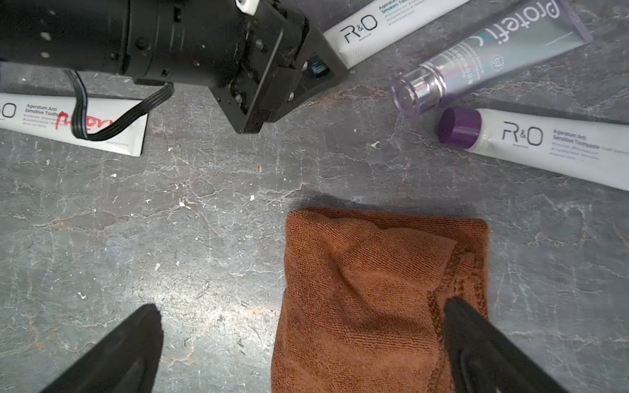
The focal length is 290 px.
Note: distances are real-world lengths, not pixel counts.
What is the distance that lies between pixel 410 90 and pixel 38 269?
359mm

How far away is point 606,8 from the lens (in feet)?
0.791

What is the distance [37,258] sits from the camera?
26.1 centimetres

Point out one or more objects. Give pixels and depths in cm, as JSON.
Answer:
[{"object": "folded brown terry cloth", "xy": [375, 293], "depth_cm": 22.2}]

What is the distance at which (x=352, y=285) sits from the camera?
0.725 feet

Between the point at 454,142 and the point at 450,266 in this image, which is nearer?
the point at 450,266

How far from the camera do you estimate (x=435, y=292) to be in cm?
21.0

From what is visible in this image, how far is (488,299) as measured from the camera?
9.46 inches

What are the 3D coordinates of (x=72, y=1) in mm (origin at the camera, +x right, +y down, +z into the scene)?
(-92, -70, 99)

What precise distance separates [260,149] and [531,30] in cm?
23.9

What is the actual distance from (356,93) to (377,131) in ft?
0.118

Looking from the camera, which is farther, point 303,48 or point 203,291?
point 203,291

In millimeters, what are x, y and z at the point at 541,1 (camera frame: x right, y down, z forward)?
(187, -151, 234)

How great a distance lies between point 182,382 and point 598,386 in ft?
1.046

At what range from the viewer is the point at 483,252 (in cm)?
22.2

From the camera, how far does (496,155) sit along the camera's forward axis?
223 millimetres

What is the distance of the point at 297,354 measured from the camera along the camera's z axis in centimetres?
20.9

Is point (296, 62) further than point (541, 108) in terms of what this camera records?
No
